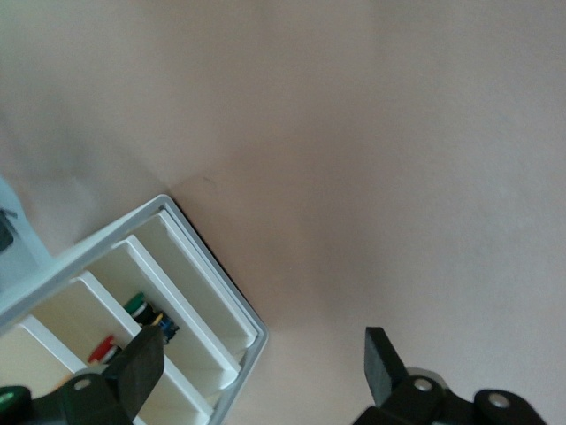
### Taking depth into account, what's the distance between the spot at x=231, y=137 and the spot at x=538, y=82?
28.8 cm

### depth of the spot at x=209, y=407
44.9 cm

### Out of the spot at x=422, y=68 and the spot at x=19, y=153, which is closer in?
The spot at x=422, y=68

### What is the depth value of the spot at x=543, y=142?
27.3 cm

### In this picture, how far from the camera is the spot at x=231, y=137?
39.4 cm

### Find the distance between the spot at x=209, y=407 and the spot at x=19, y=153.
53.4 cm

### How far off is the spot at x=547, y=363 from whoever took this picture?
37.8 cm

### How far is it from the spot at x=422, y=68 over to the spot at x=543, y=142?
11.4 cm

